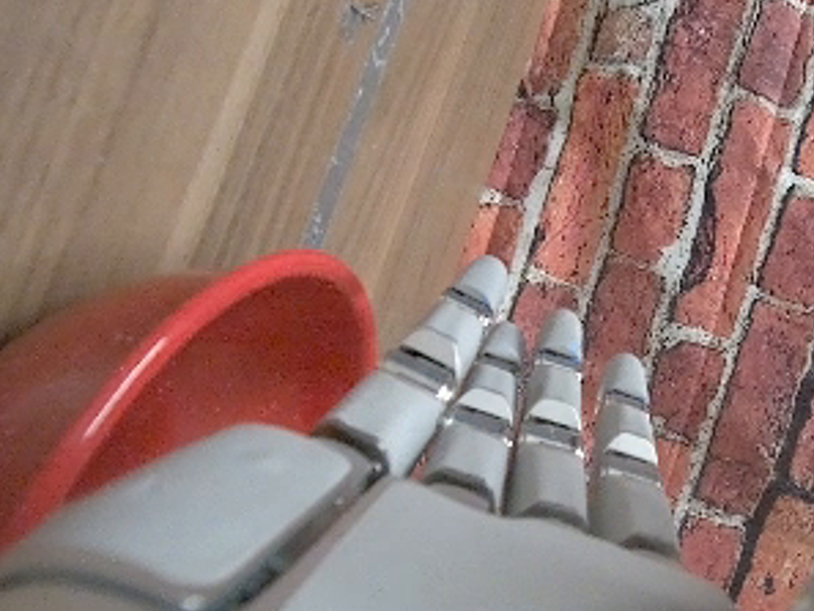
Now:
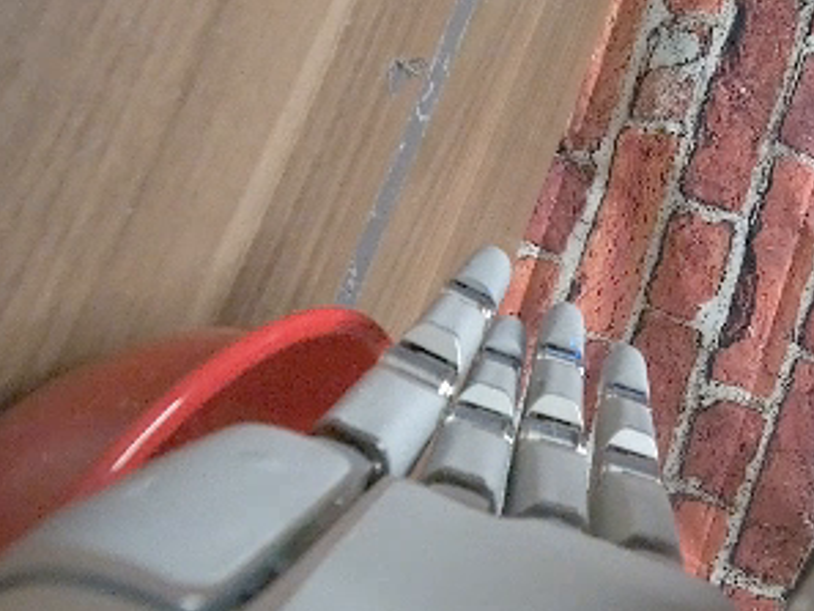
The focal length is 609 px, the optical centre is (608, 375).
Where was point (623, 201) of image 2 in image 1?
[585, 146]
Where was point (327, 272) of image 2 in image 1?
[292, 219]
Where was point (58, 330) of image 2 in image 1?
[41, 274]
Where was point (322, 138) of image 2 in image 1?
[281, 85]
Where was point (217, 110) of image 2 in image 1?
[178, 59]
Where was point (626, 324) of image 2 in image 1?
[590, 269]
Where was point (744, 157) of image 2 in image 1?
[703, 100]
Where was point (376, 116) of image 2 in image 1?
[333, 62]
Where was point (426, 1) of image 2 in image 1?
out of view
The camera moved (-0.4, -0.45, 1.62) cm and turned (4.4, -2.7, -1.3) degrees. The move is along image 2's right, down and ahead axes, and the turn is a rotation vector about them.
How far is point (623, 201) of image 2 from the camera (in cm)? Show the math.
Match in image 1: (585, 146)
Lens distortion: small, but non-square pixels can throw off triangulation
Depth ≈ 54.9 cm
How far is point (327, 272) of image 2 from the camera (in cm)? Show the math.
Match in image 1: (292, 219)
Lens distortion: small, but non-square pixels can throw off triangulation
Depth ≈ 24.4 cm
